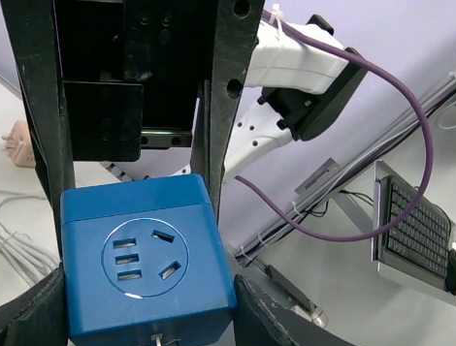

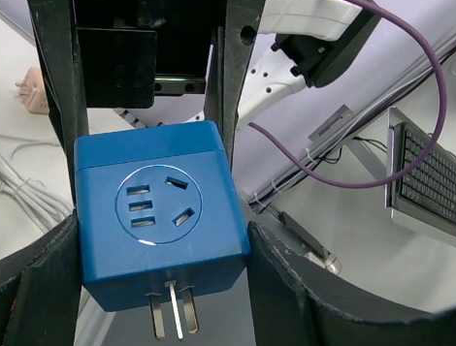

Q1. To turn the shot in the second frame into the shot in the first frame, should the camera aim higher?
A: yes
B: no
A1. A

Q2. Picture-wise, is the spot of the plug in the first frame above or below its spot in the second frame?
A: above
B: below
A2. B

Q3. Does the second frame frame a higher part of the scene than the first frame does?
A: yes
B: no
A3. B

